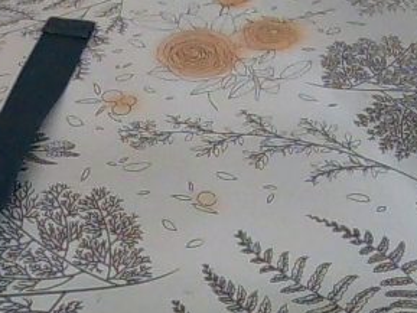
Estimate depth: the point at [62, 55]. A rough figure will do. Approximately 274 mm.
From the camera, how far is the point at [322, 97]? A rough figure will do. Approximately 266 mm.
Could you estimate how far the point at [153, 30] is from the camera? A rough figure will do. Approximately 295 mm.
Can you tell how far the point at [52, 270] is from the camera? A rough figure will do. Approximately 192 mm.
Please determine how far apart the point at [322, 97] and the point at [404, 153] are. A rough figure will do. Approximately 45 mm.
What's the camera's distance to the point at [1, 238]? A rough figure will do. Approximately 199 mm.
